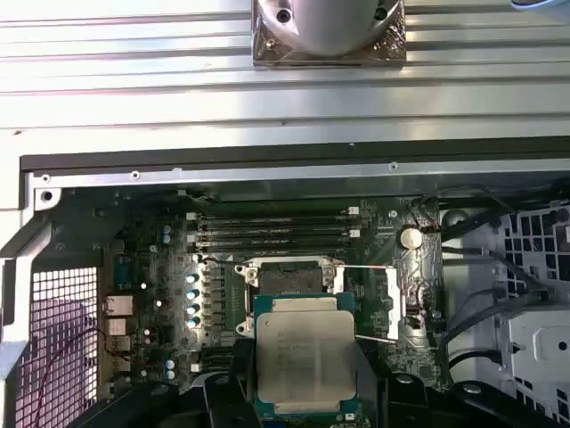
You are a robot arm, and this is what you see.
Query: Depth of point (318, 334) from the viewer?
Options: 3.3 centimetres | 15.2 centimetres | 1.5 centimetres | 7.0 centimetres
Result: 15.2 centimetres
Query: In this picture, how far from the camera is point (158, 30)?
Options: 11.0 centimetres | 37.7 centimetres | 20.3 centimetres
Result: 37.7 centimetres
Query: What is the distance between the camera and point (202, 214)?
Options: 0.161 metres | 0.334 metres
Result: 0.334 metres
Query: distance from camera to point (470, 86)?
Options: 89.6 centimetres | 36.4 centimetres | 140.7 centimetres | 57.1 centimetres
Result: 36.4 centimetres
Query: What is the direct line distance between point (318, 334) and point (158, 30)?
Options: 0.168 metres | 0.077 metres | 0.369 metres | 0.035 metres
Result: 0.369 metres
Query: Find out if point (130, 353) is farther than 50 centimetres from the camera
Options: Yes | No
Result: No
